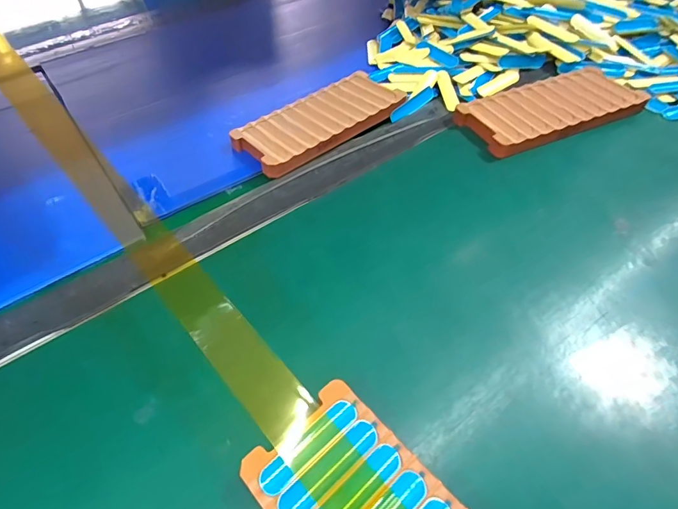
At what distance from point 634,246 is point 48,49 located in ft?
2.40

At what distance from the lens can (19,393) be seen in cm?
24.1

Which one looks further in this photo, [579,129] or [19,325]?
[579,129]

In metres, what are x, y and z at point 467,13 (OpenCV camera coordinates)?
(0.160, -0.306, 0.547)

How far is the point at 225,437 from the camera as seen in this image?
23.1 cm

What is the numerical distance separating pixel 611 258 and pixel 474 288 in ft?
0.36

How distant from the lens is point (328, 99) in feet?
1.46

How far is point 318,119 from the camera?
1.366 ft

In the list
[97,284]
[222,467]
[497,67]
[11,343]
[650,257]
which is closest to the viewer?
[222,467]

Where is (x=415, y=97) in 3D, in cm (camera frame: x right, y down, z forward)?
(8.1, -17.1, 46.2)

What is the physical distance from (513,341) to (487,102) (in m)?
0.27

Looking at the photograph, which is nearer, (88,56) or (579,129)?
(579,129)

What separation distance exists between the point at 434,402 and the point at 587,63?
0.45 meters

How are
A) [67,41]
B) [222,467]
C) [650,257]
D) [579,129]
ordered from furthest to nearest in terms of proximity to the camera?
[67,41] > [579,129] > [650,257] > [222,467]

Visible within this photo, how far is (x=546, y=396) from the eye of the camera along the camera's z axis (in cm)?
26.1

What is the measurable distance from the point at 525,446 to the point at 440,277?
0.12 meters

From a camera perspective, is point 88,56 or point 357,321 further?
point 88,56

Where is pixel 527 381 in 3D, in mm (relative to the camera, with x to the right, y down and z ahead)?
(113, 77, 266)

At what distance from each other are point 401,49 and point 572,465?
0.47 meters

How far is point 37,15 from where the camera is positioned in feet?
2.21

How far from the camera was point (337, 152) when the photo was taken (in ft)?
1.33

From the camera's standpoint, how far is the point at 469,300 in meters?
0.30

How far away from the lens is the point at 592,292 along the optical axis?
309 mm
